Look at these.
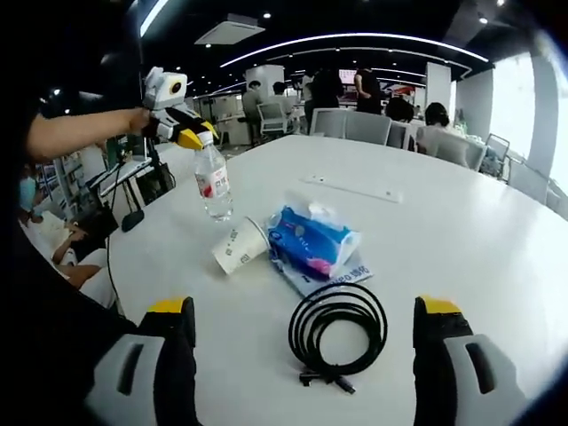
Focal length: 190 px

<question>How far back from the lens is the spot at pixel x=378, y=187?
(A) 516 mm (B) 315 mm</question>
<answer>(A) 516 mm</answer>
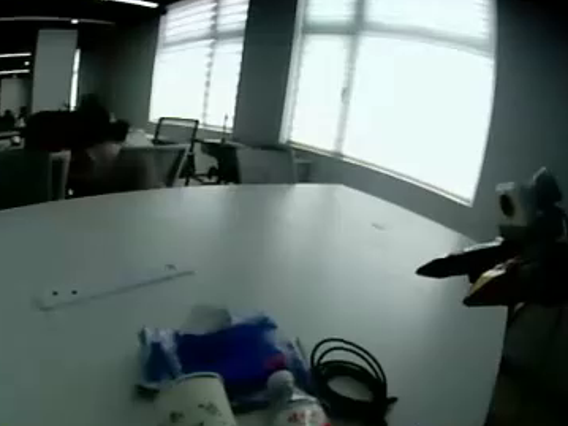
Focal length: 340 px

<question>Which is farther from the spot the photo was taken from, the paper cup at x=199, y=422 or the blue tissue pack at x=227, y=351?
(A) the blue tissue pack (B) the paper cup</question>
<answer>(A) the blue tissue pack</answer>
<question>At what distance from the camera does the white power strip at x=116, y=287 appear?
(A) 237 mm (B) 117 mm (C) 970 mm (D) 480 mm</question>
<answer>(D) 480 mm</answer>
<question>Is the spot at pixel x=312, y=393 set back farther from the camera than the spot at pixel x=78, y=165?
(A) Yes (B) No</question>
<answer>(B) No</answer>
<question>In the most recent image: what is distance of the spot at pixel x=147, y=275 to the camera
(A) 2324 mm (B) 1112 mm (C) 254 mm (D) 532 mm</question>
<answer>(D) 532 mm</answer>
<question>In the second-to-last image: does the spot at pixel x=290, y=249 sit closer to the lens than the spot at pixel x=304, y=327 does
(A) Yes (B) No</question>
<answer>(B) No</answer>
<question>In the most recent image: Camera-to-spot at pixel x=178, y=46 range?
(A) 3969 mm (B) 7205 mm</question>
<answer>(A) 3969 mm</answer>
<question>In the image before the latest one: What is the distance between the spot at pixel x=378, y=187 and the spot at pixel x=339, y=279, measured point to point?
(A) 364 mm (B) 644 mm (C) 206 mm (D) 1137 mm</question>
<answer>(A) 364 mm</answer>
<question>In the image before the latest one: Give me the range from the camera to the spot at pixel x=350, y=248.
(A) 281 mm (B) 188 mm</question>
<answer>(A) 281 mm</answer>
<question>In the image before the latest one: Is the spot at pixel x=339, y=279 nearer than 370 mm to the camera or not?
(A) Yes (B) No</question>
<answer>(A) Yes</answer>
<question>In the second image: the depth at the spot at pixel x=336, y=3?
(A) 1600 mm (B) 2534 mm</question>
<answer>(B) 2534 mm</answer>
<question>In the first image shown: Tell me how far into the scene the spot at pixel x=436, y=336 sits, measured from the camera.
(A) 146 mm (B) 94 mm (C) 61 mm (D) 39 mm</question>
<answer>(C) 61 mm</answer>
